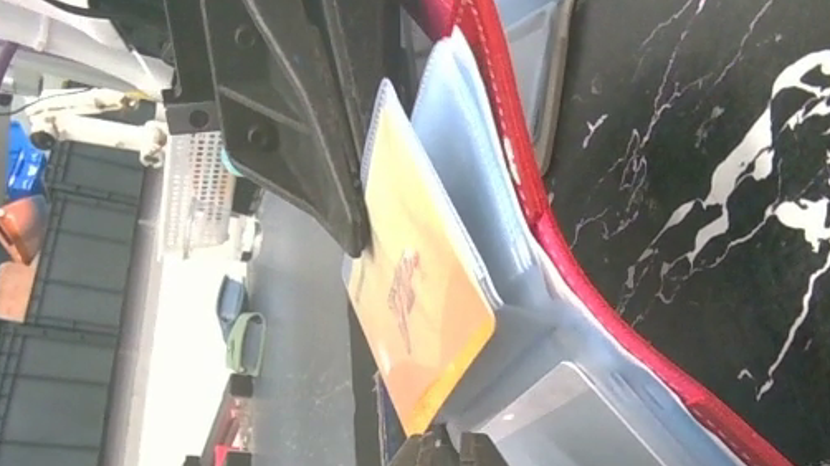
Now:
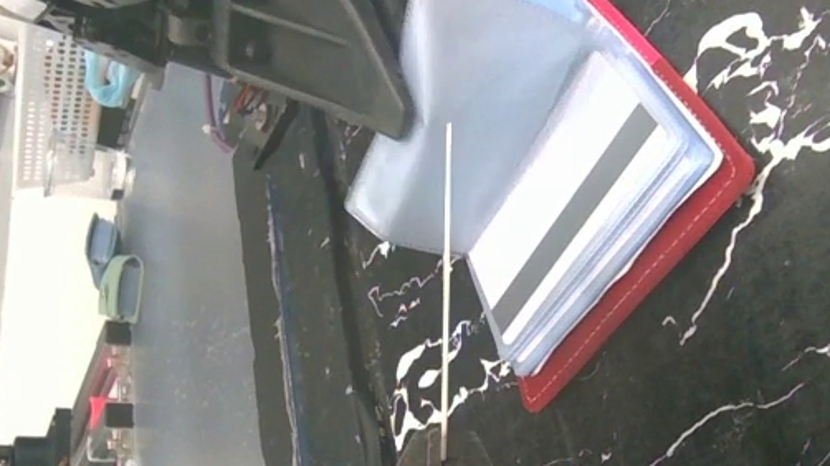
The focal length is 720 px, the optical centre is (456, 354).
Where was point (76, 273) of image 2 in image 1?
[209, 330]
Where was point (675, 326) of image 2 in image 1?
[751, 380]
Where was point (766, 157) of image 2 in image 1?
out of view
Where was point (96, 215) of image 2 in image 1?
[227, 276]
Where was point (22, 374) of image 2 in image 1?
[164, 423]
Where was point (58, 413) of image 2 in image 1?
[188, 461]
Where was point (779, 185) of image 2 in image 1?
out of view
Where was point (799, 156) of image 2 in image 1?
out of view
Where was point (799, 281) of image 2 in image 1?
out of view
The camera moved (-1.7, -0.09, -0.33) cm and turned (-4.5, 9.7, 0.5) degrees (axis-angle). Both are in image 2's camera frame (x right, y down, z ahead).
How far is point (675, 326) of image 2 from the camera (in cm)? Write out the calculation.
Same point in image 1: (751, 380)
Lens distortion: small
Corrected for the turn = (751, 380) rotated by (4.5, -9.7, -0.5) degrees = (617, 321)
Parallax in x = 617 − 675 = -58 px
Pixels from centre = 617 − 456 = 161 px
Depth = (focal length × move right − pixels from centre × move ahead) ÷ parallax = (720 × (-1.7) − 161 × (-0.33)) ÷ (-58) = (-1224 − (-53.13)) ÷ (-58) = -1170.87 ÷ (-58) = 20.2 cm
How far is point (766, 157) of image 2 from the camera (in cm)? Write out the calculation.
Same point in image 1: out of view, so can't triangulate
Depth by eye ≈ 18.4 cm
